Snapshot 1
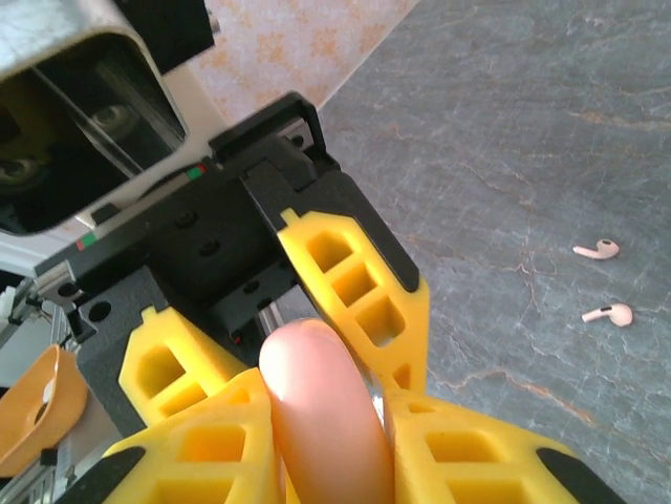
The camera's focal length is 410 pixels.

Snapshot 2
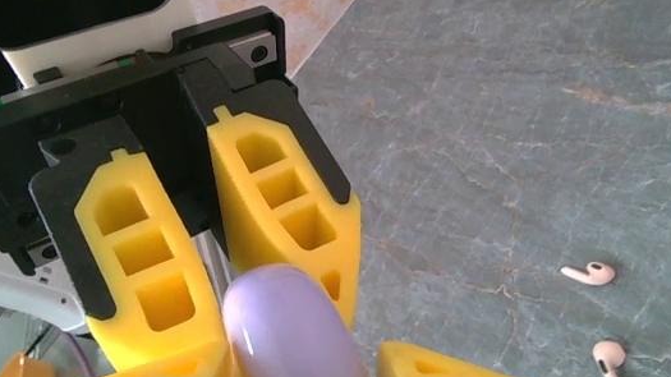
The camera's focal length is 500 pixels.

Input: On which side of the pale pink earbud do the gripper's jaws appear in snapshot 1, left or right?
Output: left
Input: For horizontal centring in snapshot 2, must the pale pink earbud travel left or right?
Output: left
